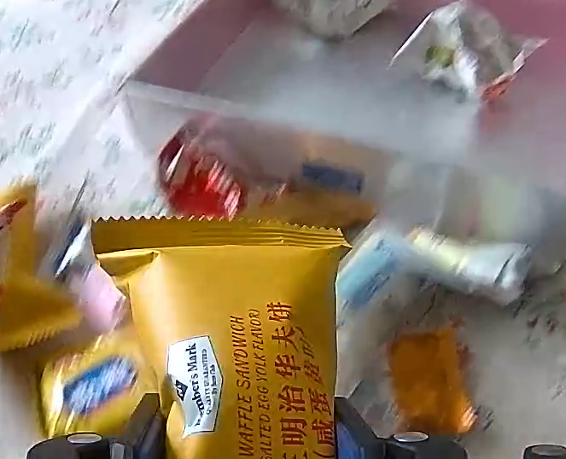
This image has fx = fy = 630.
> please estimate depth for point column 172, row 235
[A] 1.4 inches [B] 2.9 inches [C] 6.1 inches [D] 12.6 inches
C
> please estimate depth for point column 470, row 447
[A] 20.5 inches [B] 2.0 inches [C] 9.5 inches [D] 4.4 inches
C
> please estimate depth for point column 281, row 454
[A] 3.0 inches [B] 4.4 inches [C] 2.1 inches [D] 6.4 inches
B
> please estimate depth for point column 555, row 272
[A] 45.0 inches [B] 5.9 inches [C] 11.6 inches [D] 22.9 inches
C
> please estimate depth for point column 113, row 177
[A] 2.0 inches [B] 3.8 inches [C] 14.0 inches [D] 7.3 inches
C
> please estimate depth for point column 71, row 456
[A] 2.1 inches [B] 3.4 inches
B
